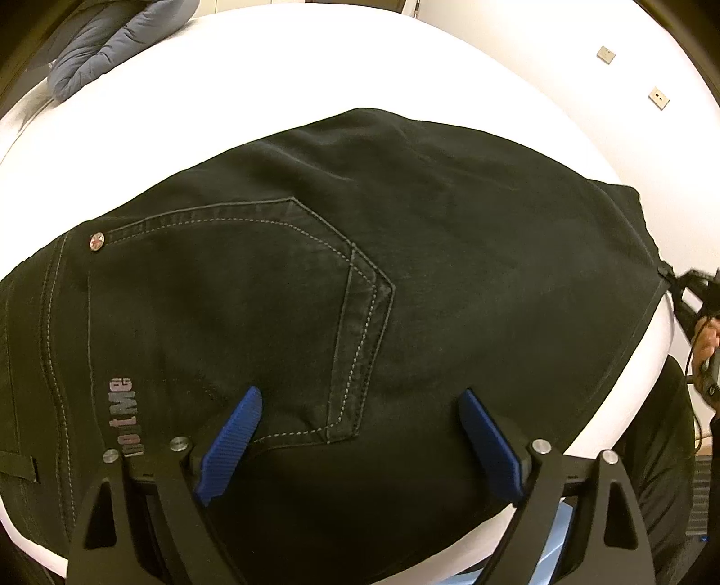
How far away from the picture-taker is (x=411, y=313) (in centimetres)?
13.7

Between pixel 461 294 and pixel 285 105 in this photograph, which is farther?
pixel 285 105

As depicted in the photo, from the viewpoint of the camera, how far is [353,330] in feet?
0.432

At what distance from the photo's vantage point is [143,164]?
0.156 m

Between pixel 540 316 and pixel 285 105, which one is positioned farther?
pixel 285 105

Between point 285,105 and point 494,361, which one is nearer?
point 494,361

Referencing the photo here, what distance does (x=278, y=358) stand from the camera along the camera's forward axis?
128 millimetres

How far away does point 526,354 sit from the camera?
5.26 inches

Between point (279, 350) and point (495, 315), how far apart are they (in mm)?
113

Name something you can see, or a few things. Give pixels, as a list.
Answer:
- black pants (315,270)
- white bed (315,59)

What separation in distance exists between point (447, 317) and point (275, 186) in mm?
120

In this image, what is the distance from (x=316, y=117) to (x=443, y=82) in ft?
0.737

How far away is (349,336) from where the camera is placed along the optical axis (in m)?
0.131

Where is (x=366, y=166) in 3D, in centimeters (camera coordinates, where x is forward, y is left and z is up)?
(15.9, -0.3, 9.0)

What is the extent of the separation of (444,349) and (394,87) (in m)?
0.301

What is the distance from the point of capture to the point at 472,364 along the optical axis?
0.132 metres

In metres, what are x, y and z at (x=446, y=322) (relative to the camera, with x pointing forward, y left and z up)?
(0.136, -0.043, -0.006)

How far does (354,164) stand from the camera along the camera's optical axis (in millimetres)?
158
